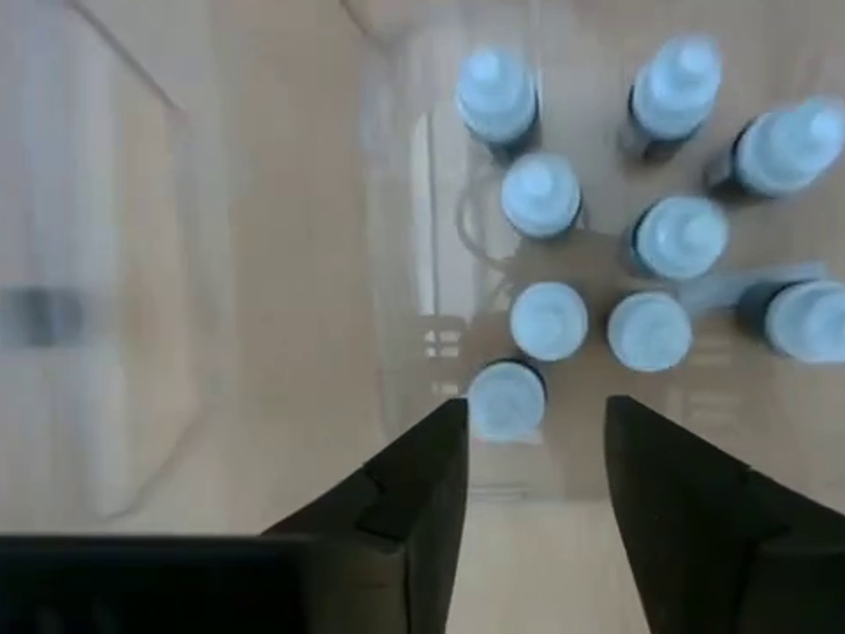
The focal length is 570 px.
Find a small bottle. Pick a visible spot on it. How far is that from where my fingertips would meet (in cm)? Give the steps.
Where the fingertips would meet: at (544, 423), depth ≈ 11.0 cm
Small bottle: at (671, 99), depth ≈ 11.5 cm
Forward = object depth - fingertip depth = 11.5 - 11.0 = 0.5 cm
Right of the fingertips ≈ 2.6 cm
Down from the fingertips ≈ -6.4 cm
Distance = √(forward² + right² + down²) = √(0.5² + 2.6² + (-6.4)²) = 6.9 cm
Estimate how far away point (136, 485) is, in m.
0.177
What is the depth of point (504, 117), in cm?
12.1
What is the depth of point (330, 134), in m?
0.164
